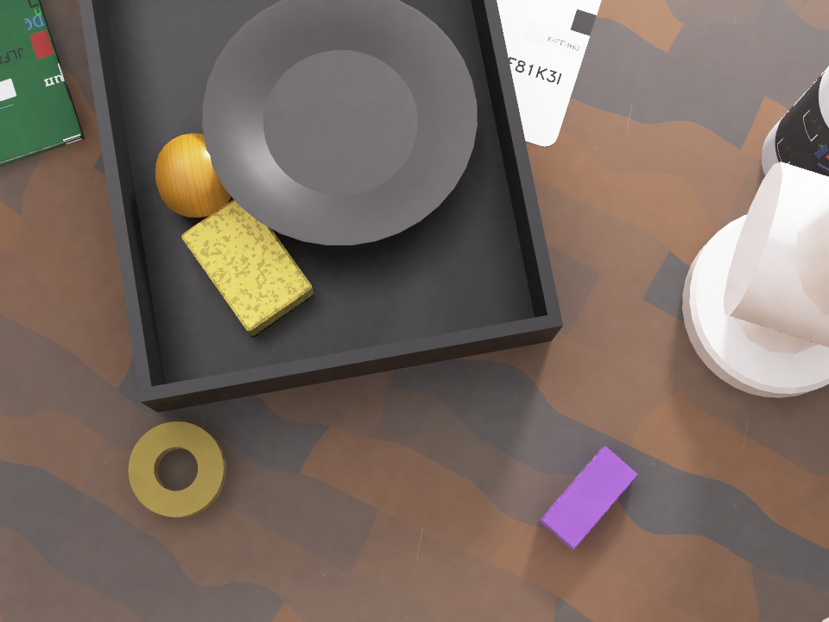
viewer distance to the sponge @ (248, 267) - 41.3 inches
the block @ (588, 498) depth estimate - 41.0 inches
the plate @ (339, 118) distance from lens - 41.7 inches
